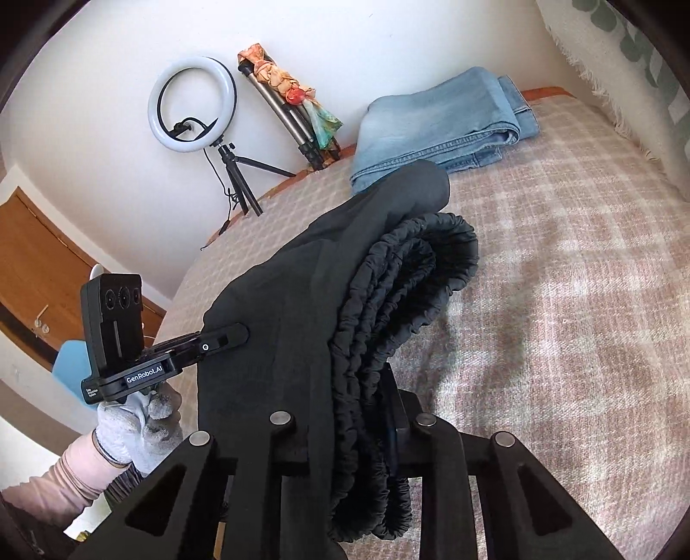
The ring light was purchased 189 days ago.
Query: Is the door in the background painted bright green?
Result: No, it is brown.
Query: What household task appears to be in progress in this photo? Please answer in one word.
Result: Folding
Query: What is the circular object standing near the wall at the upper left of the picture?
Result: It is a ring light mounted on a small stand.
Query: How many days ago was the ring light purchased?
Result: 189 days ago
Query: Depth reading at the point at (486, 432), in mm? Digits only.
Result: 127
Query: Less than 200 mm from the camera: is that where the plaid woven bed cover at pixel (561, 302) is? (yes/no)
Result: Yes
